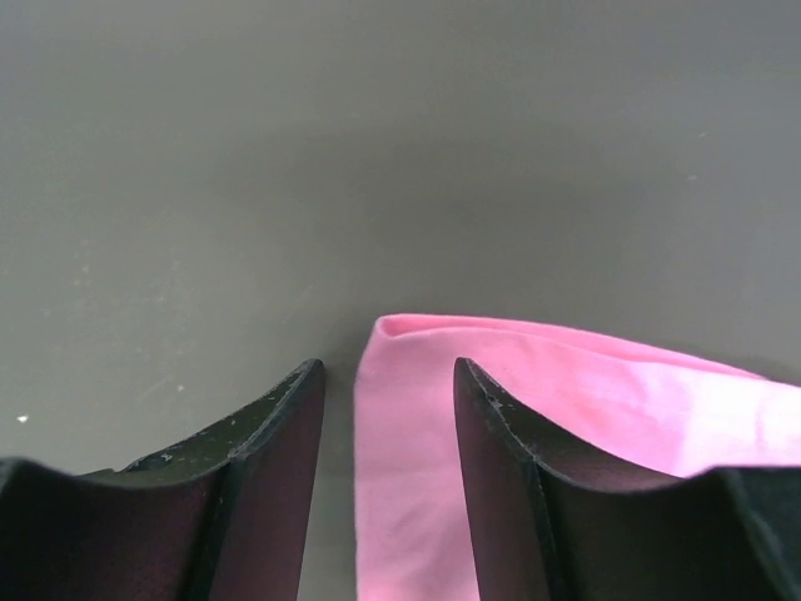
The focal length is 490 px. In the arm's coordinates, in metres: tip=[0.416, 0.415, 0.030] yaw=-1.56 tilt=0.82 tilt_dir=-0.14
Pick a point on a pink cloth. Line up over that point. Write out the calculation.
Pink cloth: pixel (677, 413)
Spot straight below the gripper: (386, 368)
Error right in the picture ≈ 0.095 m
Error up in the picture ≈ -0.015 m
Picture right, in the arm's axes = (cos(yaw), sin(yaw)) = (cos(-1.56), sin(-1.56)) = (0.011, -1.000)
Picture up, in the arm's axes = (-sin(yaw), cos(yaw)) = (1.000, 0.011)
Move = error right · picture right + error up · picture up = 0.095 · (0.011, -1.000) + (-0.015) · (1.000, 0.011) = (-0.014, -0.095) m
Goal = tip + move = (0.416, 0.415) + (-0.014, -0.095) = (0.402, 0.320) m
Distance to move = √((-0.014)² + (-0.095)²) = 0.096 m
Lined up already (within 0.02 m)? 0.096 ≥ 0.02, so no
